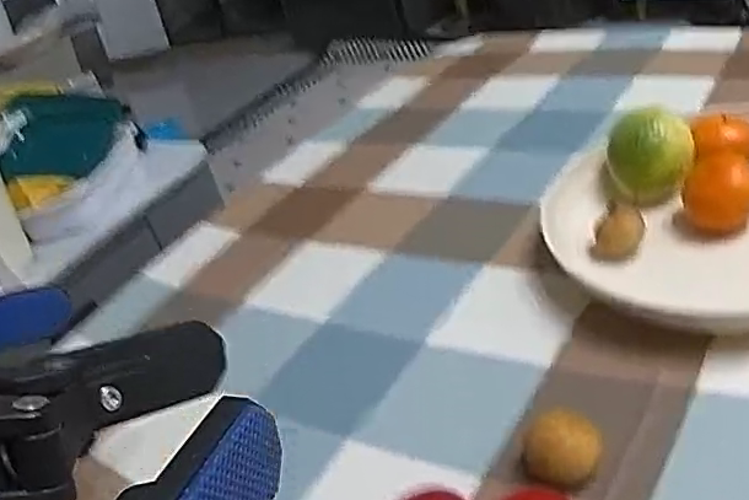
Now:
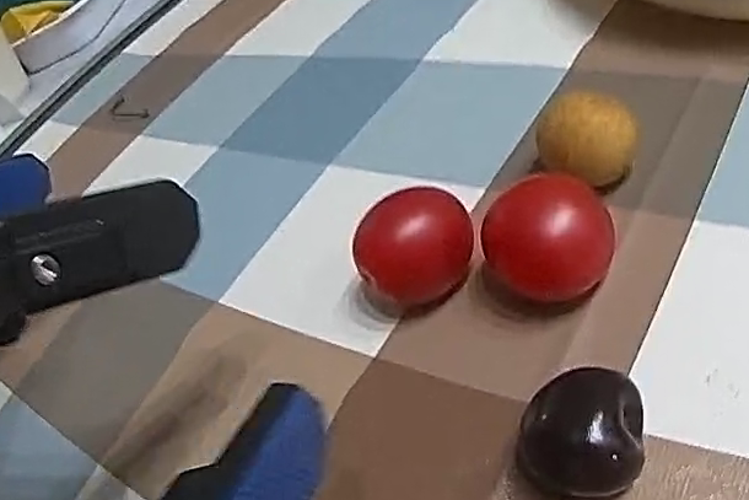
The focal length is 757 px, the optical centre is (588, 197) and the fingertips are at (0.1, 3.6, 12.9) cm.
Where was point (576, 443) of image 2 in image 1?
out of view
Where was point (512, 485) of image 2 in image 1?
out of view
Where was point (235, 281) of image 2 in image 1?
out of view
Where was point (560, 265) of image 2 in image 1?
out of view
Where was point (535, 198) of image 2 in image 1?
out of view
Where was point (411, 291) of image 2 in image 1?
out of view
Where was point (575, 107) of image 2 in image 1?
[554, 427]
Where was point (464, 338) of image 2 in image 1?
out of view
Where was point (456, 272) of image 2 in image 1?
out of view
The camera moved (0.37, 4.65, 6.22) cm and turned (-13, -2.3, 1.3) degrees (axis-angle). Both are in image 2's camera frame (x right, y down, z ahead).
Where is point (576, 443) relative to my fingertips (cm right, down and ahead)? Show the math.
Same point in image 1: out of view, so can't triangulate
Depth by eye: about 14.3 cm
Right of the camera: about -0.2 cm
Down from the camera: about 4.8 cm
Offset = (right, down, depth) - fingertips = (-0.2, 4.8, 14.3) - (0.1, 3.6, 12.9) = (-0.3, 1.2, 1.4) cm
Would closing now pinch that exact spot? maybe
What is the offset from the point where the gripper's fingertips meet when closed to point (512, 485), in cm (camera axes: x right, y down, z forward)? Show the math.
Same point in image 1: out of view, so can't triangulate
Depth by eye: about 15.8 cm
Right of the camera: about -1.7 cm
Down from the camera: about 6.4 cm
Offset = (right, down, depth) - fingertips = (-1.7, 6.4, 15.8) - (0.1, 3.6, 12.9) = (-1.8, 2.8, 2.9) cm
Would closing now pinch that exact spot? no
